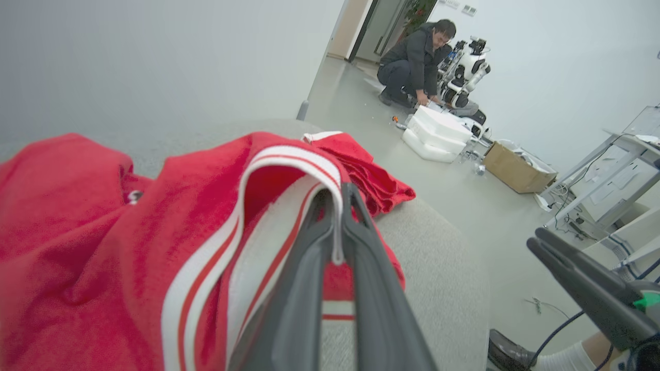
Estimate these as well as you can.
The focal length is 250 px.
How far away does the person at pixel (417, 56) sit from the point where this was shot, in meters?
2.441

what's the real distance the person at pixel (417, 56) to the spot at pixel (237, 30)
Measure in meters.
2.241

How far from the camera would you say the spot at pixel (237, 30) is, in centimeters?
65.2

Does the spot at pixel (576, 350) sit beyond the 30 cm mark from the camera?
Yes

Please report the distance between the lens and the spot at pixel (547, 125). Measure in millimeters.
2934

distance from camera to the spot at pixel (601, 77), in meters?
2.531

